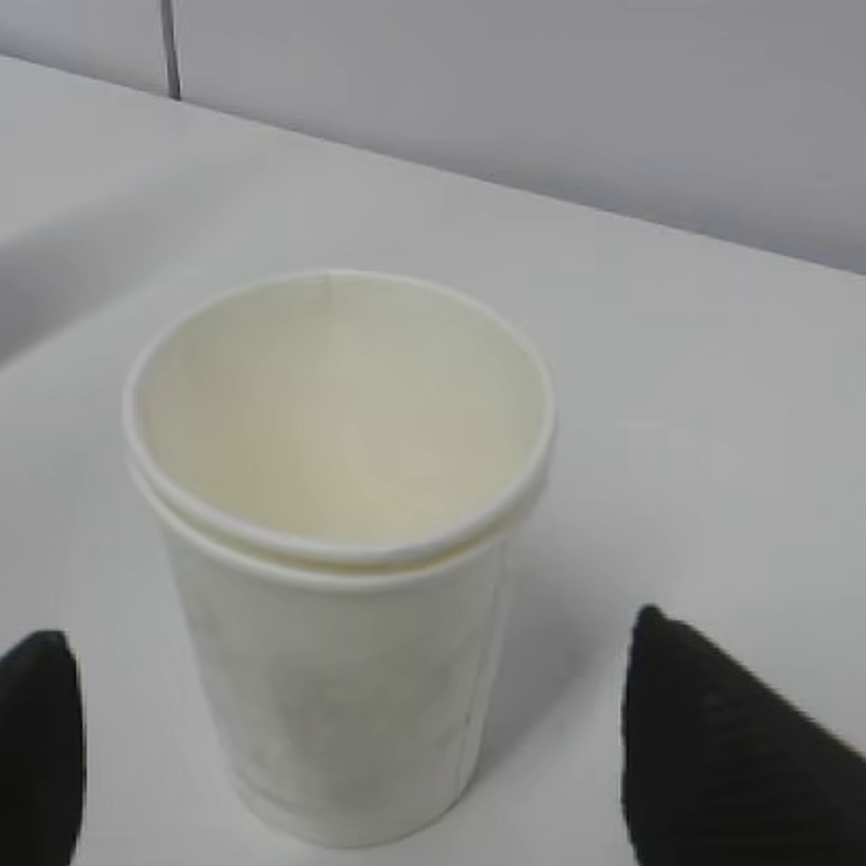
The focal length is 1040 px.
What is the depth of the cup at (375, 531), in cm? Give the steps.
Physical span ~ 10.6 cm
Endpoints: (292, 277), (461, 794)
Span in the image = sqrt((461 - 292)**2 + (794 - 277)**2) = 544 px
Depth = focal length * physical span / span in the image = 1040 * 10.6 / 544 = 20.3 cm
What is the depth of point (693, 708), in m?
0.099
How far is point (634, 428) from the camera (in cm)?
30.1
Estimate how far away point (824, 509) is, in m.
0.270
